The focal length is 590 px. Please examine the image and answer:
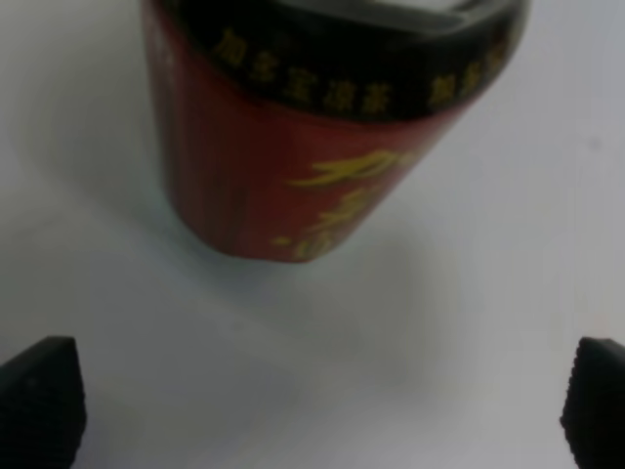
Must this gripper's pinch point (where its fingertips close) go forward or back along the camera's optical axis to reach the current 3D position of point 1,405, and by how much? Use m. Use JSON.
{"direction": "back", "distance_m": 0.030}

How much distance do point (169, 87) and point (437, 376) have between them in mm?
124

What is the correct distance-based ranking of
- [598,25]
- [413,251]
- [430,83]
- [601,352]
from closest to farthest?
[430,83] < [601,352] < [413,251] < [598,25]

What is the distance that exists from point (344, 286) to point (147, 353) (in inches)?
2.46

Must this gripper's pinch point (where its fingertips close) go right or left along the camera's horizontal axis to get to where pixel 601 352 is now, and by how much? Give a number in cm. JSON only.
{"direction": "right", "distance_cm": 5.0}

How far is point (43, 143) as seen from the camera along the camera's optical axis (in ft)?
0.592

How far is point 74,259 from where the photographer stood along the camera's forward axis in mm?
173

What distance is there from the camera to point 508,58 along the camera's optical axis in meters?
0.224

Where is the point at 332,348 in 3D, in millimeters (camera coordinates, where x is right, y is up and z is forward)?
(5, -35, 183)

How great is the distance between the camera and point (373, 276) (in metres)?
0.193

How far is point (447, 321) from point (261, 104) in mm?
124

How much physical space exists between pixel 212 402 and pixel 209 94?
0.333 feet

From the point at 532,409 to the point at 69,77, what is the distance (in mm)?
181

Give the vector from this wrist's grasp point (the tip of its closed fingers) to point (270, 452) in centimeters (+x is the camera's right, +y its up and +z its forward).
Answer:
(-1.5, -3.2, 5.1)

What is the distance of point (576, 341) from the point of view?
0.203 meters

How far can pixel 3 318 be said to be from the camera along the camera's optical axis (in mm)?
164

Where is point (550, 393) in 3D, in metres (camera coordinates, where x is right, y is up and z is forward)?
(0.077, -0.052, 0.196)

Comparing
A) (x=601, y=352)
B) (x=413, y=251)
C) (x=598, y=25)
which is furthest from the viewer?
(x=598, y=25)

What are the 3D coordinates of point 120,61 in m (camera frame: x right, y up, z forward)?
(-0.063, 0.056, 0.193)

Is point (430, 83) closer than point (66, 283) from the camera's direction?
Yes

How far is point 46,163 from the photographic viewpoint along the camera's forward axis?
0.587 ft

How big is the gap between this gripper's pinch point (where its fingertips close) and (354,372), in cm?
6.5

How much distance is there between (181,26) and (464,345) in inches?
5.52

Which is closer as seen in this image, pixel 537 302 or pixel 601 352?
pixel 601 352

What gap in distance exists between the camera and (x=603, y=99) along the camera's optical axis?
0.770 feet

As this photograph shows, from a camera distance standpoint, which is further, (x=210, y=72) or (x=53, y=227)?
(x=53, y=227)

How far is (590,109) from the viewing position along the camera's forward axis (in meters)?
0.232
